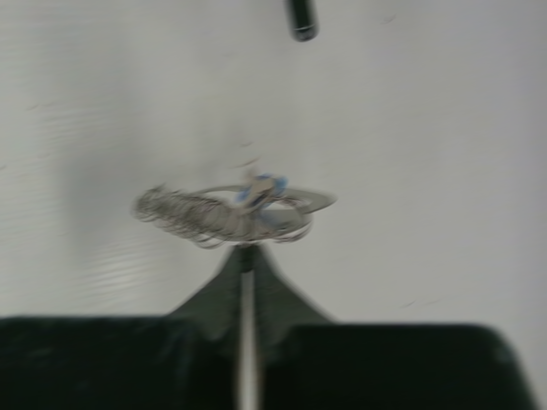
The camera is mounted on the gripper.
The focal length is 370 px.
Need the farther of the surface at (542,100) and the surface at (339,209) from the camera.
the surface at (542,100)

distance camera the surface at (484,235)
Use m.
approximately 0.492 m

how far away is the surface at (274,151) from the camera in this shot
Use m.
approximately 0.344 m

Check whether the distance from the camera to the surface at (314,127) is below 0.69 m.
yes

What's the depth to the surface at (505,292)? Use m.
approximately 0.526 m

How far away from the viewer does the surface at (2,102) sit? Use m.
approximately 0.245 m

